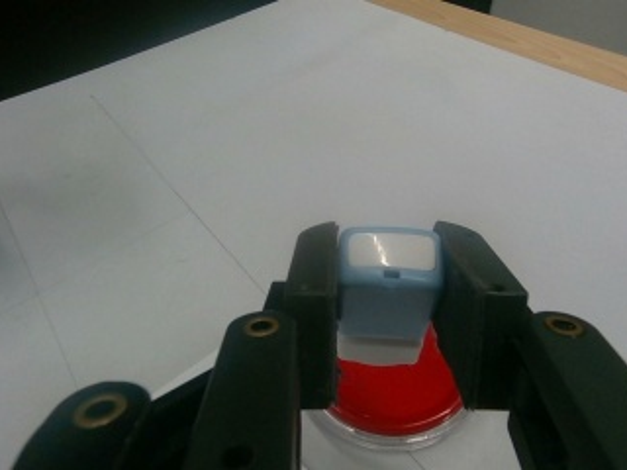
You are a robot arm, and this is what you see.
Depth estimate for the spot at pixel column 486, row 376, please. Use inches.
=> approximately 2.9 inches
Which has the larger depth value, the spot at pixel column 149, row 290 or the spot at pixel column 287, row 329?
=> the spot at pixel column 149, row 290
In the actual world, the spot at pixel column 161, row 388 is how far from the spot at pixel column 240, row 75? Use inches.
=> approximately 11.0 inches
